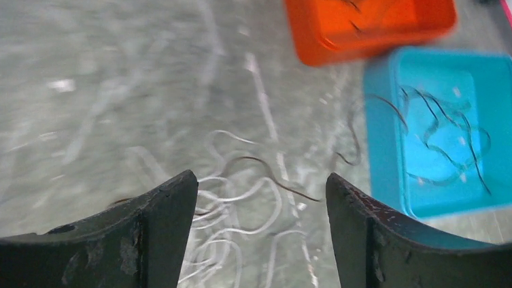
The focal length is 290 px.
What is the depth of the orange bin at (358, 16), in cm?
34.0
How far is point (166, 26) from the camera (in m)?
0.29
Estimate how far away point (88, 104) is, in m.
0.27
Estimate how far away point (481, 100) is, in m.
0.40
